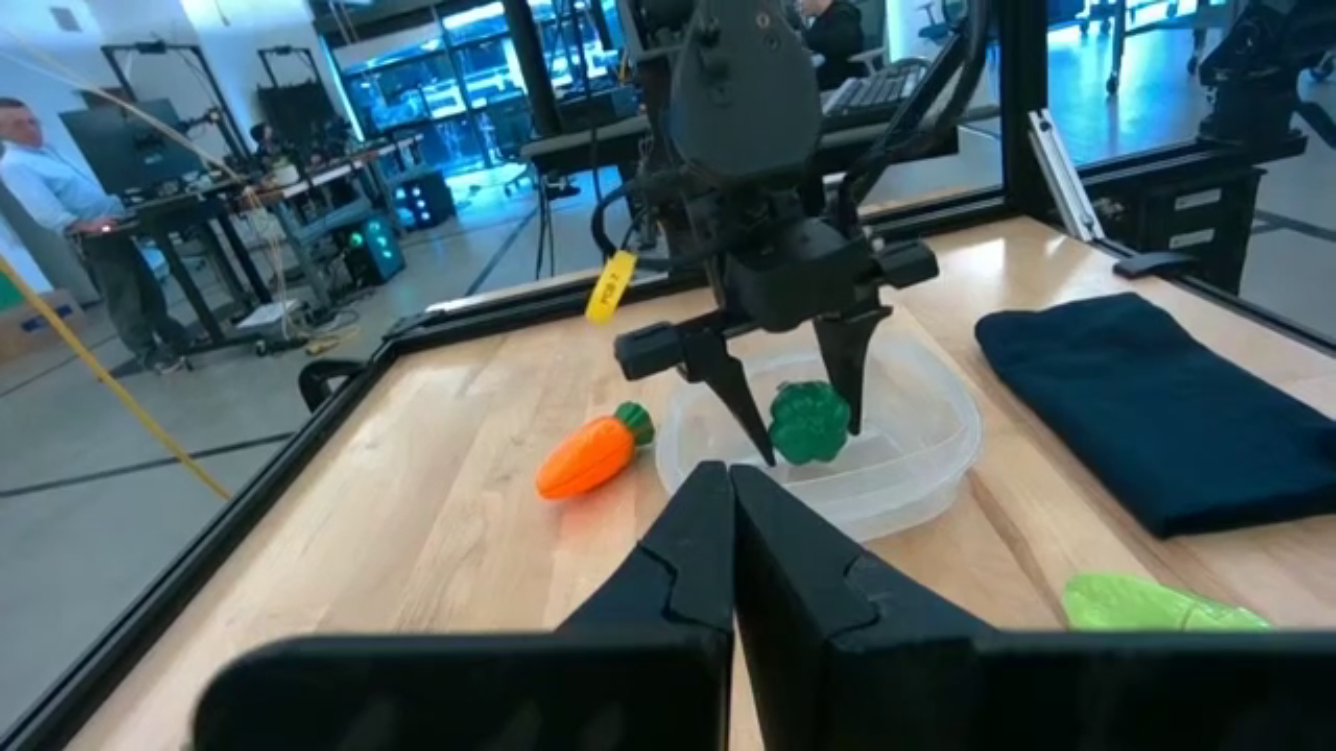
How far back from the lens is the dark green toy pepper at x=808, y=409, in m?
Somewhere near 0.39 meters.
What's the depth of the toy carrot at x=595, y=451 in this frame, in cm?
It's roughly 44 centimeters from the lens.
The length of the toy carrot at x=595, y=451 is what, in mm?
Best guess, 90 millimeters.
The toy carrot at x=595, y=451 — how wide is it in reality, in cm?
Close to 4 centimeters.
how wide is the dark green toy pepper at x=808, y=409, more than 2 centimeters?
yes
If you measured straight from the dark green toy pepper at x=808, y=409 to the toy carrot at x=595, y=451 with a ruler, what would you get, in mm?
Straight line: 144 millimeters.
